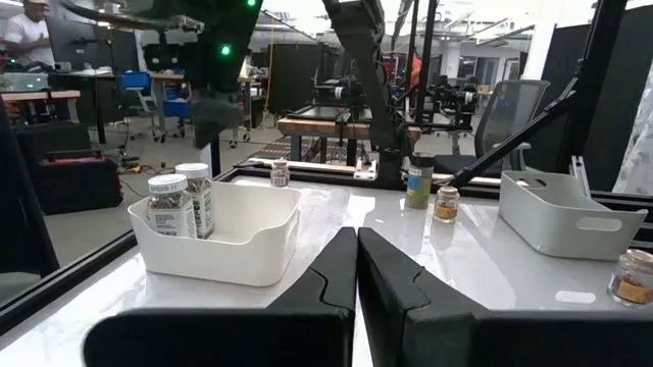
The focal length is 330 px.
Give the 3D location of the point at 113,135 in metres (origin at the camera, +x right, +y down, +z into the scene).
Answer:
(-2.965, -0.707, 4.516)

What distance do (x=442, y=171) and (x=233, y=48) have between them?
1984mm

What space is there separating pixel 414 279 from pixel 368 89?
0.60m

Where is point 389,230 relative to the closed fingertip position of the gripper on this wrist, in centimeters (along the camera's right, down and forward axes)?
(8.9, 5.4, 43.5)

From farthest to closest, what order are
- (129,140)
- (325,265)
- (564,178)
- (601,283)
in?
(129,140)
(564,178)
(601,283)
(325,265)

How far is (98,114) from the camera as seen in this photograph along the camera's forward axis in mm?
3671

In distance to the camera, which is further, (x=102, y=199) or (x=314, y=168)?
(x=102, y=199)

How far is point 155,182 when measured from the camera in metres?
0.39

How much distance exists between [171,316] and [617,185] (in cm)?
343.7

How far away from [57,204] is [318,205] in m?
2.77

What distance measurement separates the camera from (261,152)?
14.464 ft

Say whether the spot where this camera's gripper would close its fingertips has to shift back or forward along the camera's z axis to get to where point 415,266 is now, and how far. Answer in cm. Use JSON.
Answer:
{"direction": "back", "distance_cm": 3.4}

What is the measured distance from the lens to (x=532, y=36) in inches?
141.91

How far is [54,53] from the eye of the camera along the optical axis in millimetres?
3443

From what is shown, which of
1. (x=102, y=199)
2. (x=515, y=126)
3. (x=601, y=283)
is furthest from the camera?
(x=102, y=199)

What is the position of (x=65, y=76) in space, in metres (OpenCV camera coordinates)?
(-2.763, -1.150, 3.431)

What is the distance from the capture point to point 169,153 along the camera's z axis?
13.792ft

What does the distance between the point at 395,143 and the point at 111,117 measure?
14.308 ft

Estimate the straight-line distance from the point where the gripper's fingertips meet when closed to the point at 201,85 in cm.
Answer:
32.7

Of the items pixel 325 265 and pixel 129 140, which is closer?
pixel 325 265

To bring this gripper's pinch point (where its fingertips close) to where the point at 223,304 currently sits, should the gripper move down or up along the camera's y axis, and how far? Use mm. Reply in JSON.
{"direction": "down", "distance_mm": 108}

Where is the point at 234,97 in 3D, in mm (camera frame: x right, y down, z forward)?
(-108, -102, 377)

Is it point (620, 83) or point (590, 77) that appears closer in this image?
point (590, 77)

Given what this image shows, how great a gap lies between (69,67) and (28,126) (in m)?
1.40

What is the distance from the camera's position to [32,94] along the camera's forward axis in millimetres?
2877

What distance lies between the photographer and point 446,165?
2.18 metres

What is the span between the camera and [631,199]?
2.320ft
